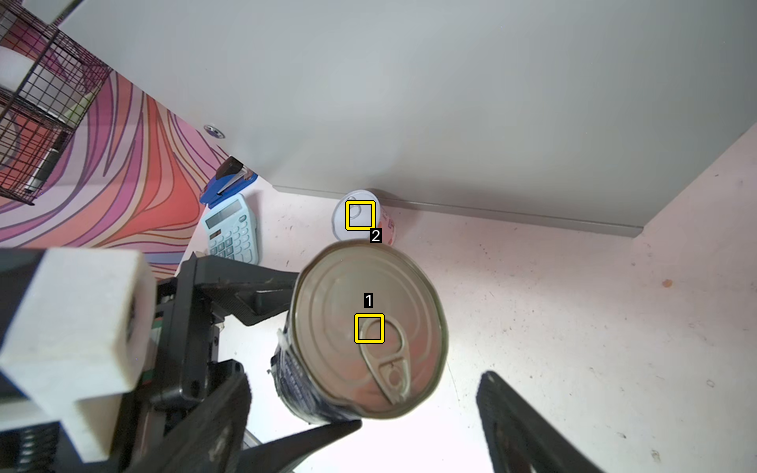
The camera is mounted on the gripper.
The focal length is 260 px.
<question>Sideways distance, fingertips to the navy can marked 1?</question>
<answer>0.4 cm to the right, more or less.</answer>
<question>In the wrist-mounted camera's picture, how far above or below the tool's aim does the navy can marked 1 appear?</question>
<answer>About 0.4 cm up.</answer>
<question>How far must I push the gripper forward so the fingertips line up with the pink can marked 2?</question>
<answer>26.5 cm in the pointing direction.</answer>
